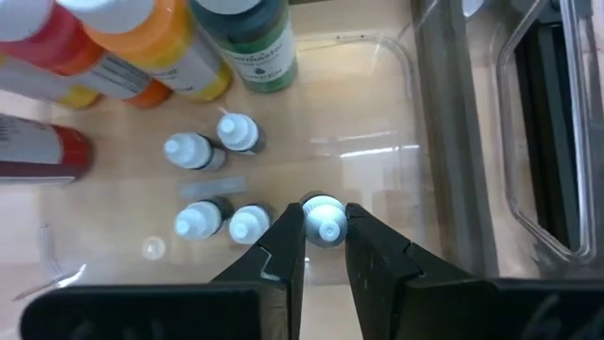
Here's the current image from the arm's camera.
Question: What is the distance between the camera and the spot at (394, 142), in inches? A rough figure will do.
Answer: 7 inches

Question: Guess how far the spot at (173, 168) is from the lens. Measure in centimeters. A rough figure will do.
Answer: 19 centimeters

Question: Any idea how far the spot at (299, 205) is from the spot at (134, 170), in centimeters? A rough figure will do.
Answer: 13 centimeters

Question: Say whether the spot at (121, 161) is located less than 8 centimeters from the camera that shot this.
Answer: no

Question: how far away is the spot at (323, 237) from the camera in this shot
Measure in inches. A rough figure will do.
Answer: 4 inches

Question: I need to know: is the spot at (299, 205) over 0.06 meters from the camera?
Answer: yes

